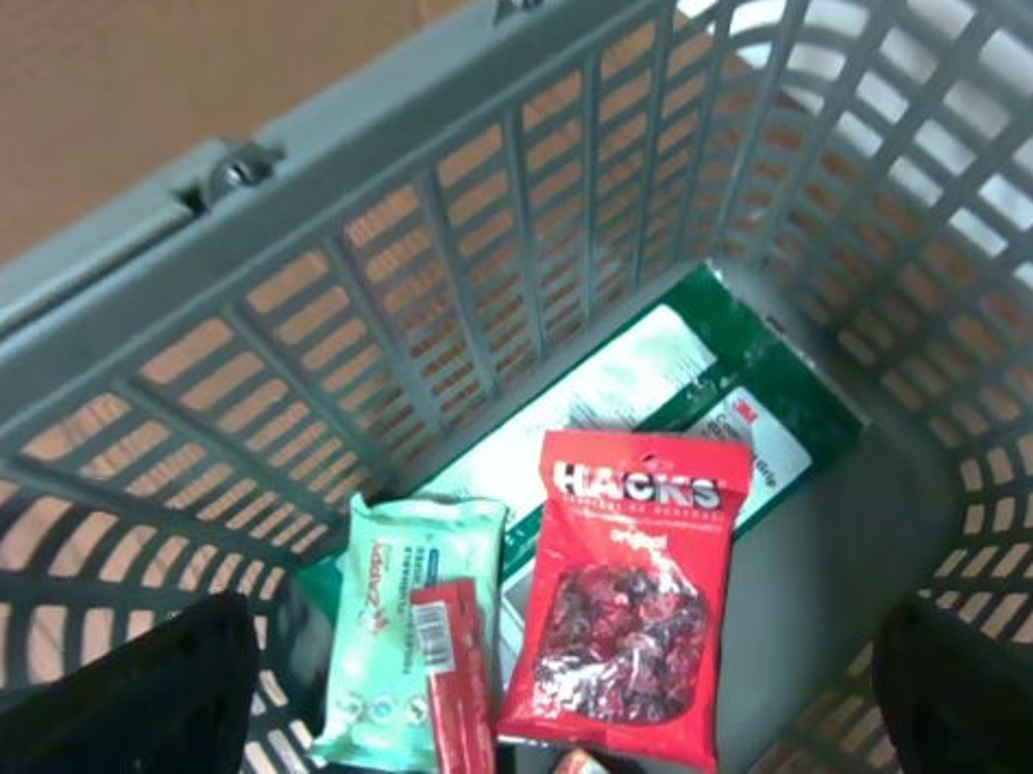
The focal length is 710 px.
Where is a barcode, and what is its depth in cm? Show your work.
Pixel: (432, 618)
Endpoints: (427, 605), (441, 673)
Apparent size = sqrt((441 - 427)**2 + (673 - 605)**2) = 69 px
Actual size ~ 3.3 cm
Depth = focal length * actual size / apparent size = 710 * 3.3 / 69 = 34.0 cm
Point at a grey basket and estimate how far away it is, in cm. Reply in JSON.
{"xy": [944, 162], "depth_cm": 30.3}
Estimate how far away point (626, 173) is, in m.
0.32
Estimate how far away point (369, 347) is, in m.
0.28
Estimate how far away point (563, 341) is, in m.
0.42
